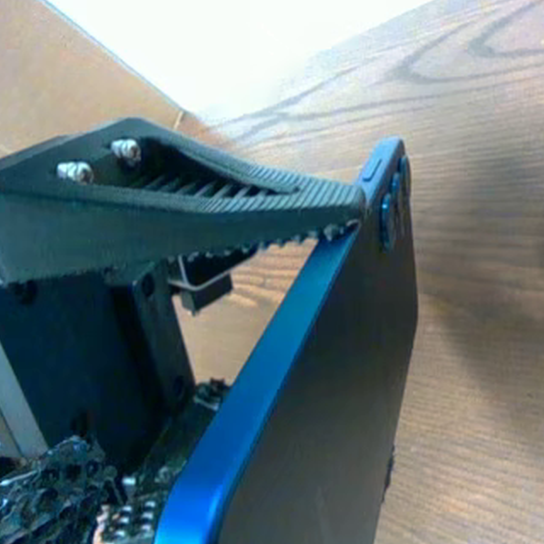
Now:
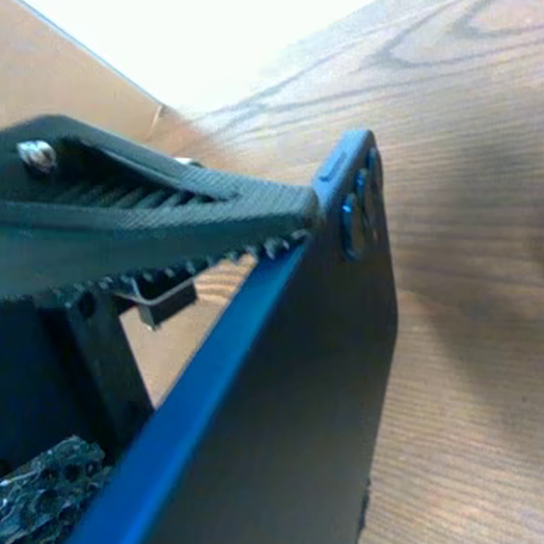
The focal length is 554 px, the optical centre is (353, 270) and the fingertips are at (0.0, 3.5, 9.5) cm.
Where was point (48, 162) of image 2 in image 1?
[135, 157]
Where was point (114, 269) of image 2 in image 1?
[199, 246]
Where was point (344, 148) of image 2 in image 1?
[380, 154]
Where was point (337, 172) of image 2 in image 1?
[376, 174]
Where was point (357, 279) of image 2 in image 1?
[391, 269]
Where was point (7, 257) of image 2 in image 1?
[115, 232]
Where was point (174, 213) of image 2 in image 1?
[248, 201]
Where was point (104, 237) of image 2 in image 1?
[193, 218]
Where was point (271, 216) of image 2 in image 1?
[329, 207]
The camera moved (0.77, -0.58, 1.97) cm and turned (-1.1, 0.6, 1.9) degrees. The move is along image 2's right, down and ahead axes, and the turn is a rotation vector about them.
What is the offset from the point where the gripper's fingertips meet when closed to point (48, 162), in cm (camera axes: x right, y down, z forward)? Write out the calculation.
Match in image 1: (135, 157)
Lens distortion: small
Corrected for the turn = (135, 157) rotated by (1.1, -0.6, -1.9) degrees = (124, 153)
Parallax in x = 124 − 48 = 76 px
Pixels from centre = 124 − 353 = -229 px
Depth = (focal length × move right − pixels from centre × move ahead) / parallax = (554 × 0.77 − (-229) × 1.97) / 76 = (426.58 − (-451.13)) / 76 = 877.71 / 76 = 11.5 cm
Right of the camera = (x − centre x) × depth / focal length = (48 − 353) × 11.5 / 554 = -6.3 cm
Down from the camera = (y − centre y) × depth / focal length = (162 − 270) × 11.5 / 554 = -2.2 cm
Offset = (right, down, depth) − fingertips = (-6.3, -2.2, 11.5) − (0.0, 3.5, 9.5) = (-6.3, -5.7, 2.0) cm
Would closing now pinch that exact spot? no
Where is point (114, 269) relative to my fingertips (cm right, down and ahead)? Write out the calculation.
Match in image 1: (199, 246)
Lens distortion: small
Corrected for the turn = (199, 246) rotated by (1.1, -0.6, -1.9) degrees = (192, 240)
Parallax in x = 192 − 114 = 78 px
Pixels from centre = 192 − 353 = -161 px
Depth = (focal length × move right − pixels from centre × move ahead) / parallax = (554 × 0.77 − (-161) × 1.97) / 78 = (426.58 − (-317.17)) / 78 = 743.75 / 78 = 9.5 cm
Right of the camera = (x − centre x) × depth / focal length = (114 − 353) × 9.5 / 554 = -4.1 cm
Down from the camera = (y − centre y) × depth / focal length = (269 − 270) × 9.5 / 554 = 0.0 cm
Offset = (right, down, depth) − fingertips = (-4.1, 0.0, 9.5) − (0.0, 3.5, 9.5) = (-4.1, -3.5, 0.0) cm
Would closing now pinch that exact spot? no
